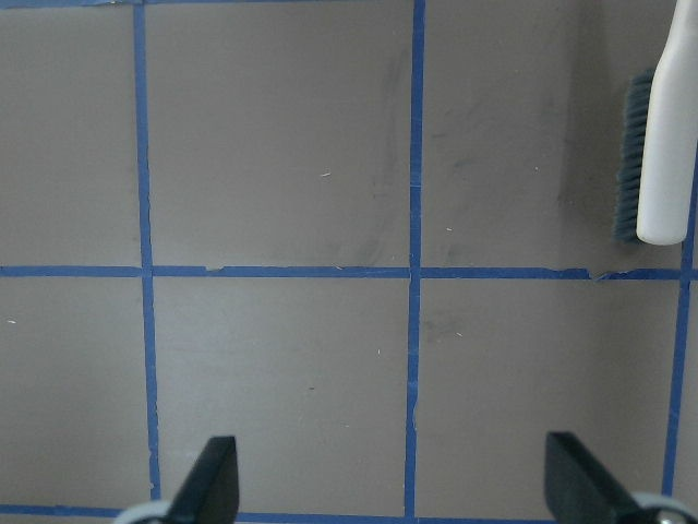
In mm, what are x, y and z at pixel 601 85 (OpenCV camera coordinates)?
(212, -150, 427)

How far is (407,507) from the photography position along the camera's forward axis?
1.576ft

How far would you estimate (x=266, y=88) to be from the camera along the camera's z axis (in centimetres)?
44.0

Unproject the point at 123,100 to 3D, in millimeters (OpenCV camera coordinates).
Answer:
(-200, -144, 447)

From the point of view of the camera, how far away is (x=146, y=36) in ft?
1.442

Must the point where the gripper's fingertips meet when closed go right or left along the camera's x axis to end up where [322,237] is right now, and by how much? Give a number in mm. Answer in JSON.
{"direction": "left", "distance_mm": 37}

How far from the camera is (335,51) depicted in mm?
434

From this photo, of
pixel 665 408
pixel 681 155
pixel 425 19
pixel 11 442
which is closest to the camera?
pixel 681 155

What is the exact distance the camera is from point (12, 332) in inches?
18.81

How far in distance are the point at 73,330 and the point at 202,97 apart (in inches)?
9.74

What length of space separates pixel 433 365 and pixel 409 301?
0.063 m

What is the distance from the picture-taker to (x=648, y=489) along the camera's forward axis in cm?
46.7

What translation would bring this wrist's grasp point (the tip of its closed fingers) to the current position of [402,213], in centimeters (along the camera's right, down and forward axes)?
(3.4, -10.2, 28.7)

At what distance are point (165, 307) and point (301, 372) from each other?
14.0 cm

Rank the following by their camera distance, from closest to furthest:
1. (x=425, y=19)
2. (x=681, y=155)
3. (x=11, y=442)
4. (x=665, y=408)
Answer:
1. (x=681, y=155)
2. (x=425, y=19)
3. (x=665, y=408)
4. (x=11, y=442)

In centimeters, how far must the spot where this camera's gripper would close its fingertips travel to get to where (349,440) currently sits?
33.3

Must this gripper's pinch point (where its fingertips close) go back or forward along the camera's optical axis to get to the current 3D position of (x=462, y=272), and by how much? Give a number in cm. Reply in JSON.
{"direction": "forward", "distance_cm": 29.1}

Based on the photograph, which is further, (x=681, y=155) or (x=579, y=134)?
(x=579, y=134)

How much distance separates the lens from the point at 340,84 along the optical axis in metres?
0.436

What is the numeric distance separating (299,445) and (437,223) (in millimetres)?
245

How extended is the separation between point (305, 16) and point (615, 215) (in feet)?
1.039

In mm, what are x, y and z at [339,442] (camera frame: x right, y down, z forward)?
(-10, 168, 476)

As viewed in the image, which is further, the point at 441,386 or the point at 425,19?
the point at 441,386

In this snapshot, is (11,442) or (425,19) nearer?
(425,19)

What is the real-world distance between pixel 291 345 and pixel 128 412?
0.564 ft

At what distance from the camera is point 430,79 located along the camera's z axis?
433mm

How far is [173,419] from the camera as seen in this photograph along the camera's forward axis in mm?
481
